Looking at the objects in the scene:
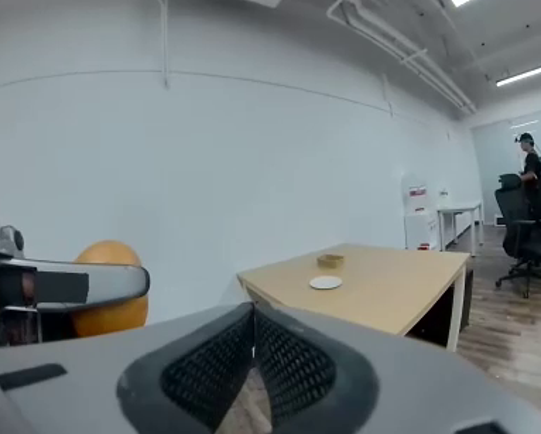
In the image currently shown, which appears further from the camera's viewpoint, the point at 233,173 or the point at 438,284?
the point at 233,173

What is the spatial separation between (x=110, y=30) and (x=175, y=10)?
49.6 cm

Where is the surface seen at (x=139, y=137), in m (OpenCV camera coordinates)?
(-0.728, -0.428, 1.005)

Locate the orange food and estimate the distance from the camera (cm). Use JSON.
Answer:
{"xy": [110, 318], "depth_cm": 11.5}

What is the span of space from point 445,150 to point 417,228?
2.305 metres

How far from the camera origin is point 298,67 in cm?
154.4

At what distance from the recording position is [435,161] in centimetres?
285.1

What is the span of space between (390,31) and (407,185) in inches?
63.86

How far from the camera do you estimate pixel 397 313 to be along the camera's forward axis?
614 millimetres

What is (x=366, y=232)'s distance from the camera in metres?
1.896

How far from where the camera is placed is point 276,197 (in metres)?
1.427

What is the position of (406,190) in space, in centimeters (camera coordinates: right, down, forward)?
(153.8, -27.6, 218.9)

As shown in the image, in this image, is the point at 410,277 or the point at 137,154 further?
the point at 137,154

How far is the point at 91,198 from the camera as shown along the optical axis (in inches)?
35.24

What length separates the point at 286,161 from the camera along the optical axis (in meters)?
1.467

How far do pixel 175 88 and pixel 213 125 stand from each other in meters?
0.337

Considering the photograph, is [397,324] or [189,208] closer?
[397,324]

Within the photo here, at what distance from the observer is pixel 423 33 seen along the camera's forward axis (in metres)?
2.118
